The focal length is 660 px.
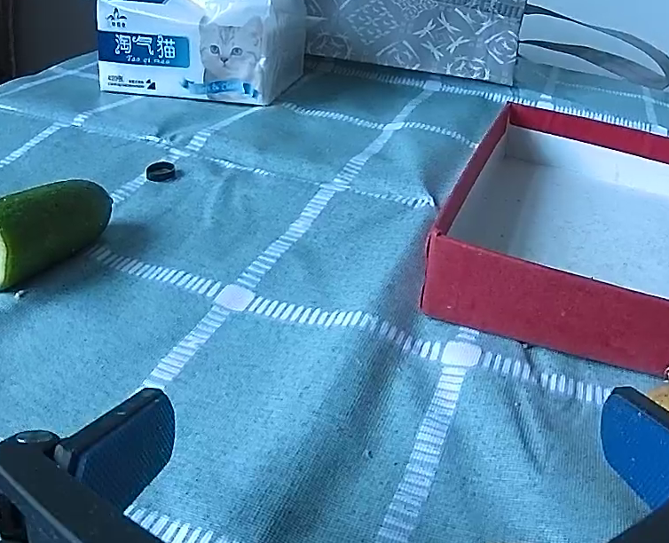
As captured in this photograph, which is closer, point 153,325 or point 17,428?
point 17,428

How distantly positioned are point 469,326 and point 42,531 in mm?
185

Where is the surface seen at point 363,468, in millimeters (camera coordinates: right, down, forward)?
(8, 56, 182)

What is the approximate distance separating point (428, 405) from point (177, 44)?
31.1 cm

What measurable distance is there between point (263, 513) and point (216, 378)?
0.187ft

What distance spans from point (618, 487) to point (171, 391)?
0.139 metres

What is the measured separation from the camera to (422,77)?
51.1 centimetres

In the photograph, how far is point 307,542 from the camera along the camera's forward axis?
0.158 meters

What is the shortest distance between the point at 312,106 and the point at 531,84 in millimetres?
199

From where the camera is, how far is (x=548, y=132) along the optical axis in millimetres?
371

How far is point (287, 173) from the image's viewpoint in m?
0.345

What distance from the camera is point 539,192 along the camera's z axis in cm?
34.0

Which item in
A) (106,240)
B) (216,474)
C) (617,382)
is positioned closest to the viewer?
(216,474)

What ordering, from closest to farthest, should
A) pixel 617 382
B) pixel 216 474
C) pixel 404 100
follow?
pixel 216 474 → pixel 617 382 → pixel 404 100

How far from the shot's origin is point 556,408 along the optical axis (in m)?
0.206

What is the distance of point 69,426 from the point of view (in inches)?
7.29

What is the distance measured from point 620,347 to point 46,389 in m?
0.194

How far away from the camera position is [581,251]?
0.290 m

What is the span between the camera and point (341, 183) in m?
0.335

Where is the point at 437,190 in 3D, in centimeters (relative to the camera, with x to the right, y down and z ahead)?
(5.2, -4.1, 33.3)

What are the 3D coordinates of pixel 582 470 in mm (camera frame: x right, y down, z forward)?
(72, 60, 180)

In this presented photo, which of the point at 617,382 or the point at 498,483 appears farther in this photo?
the point at 617,382

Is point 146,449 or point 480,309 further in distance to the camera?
point 480,309
